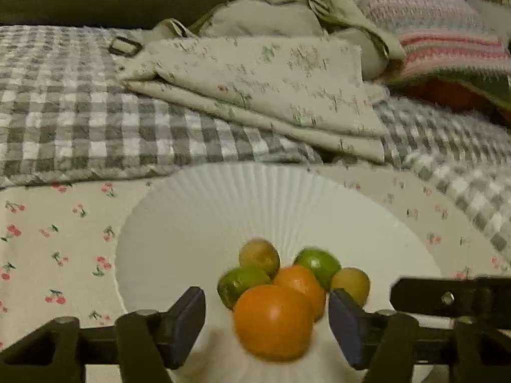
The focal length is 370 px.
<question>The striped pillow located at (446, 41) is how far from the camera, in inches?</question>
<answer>Close to 20.6 inches.</answer>
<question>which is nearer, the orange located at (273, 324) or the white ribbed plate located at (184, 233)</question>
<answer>I'd say the orange.</answer>
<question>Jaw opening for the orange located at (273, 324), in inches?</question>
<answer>1.6 inches or so.</answer>
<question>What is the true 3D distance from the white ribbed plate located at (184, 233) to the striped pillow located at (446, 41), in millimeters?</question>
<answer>It comes to 536 millimeters.</answer>
